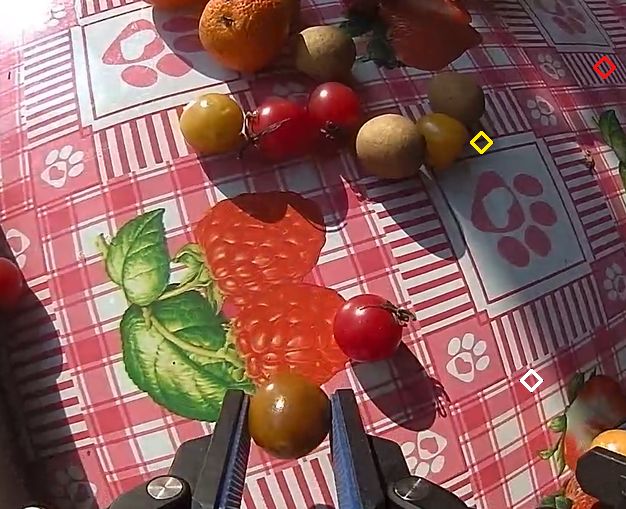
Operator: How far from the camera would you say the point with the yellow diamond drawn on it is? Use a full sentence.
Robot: Seen from the camera, the point with the yellow diamond drawn on it lies at a depth of 186mm.
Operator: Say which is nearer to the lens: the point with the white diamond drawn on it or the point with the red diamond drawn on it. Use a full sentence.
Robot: Of the two, the point with the white diamond drawn on it and the point with the red diamond drawn on it, the one nearest the camera is the point with the white diamond drawn on it.
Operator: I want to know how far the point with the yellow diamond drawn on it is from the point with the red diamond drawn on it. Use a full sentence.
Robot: Straight-line distance, the point with the yellow diamond drawn on it to the point with the red diamond drawn on it: 136mm.
